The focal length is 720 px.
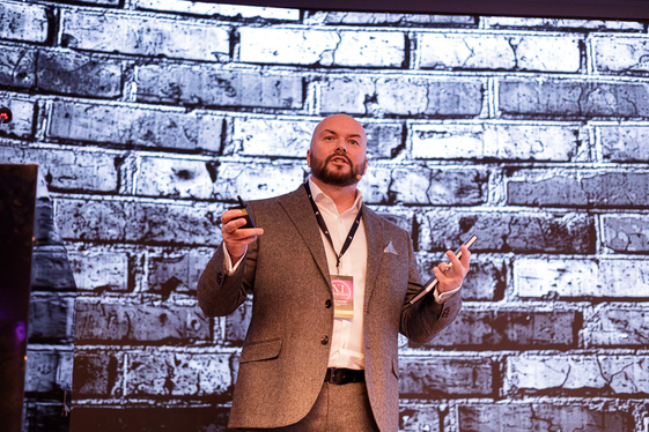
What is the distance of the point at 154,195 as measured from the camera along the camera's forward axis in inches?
87.8

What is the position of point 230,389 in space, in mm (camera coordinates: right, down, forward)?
(-281, 522, 2150)

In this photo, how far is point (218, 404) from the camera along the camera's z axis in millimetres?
2139

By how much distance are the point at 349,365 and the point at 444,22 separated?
1.31 meters

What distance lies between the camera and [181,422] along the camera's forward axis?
2118mm

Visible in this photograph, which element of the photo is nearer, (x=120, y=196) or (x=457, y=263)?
(x=457, y=263)

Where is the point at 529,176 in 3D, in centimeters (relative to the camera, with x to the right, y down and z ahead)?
(68, -13, 238)

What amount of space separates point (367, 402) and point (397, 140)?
96 cm

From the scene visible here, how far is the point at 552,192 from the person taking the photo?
239 centimetres

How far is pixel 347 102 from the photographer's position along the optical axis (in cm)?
237

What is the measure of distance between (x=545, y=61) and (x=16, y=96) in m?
1.72

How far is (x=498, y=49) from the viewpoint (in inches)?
97.0

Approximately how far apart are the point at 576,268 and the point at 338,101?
951 millimetres

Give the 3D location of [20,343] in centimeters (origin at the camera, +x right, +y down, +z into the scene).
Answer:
(-48, 20, 115)

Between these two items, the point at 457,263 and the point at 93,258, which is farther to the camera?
the point at 93,258

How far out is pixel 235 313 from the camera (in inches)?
86.3

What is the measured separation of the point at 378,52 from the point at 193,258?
3.01 ft

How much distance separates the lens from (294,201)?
191 centimetres

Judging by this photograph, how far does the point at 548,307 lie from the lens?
230cm

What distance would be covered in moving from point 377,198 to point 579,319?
29.9 inches

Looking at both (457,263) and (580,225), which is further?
(580,225)
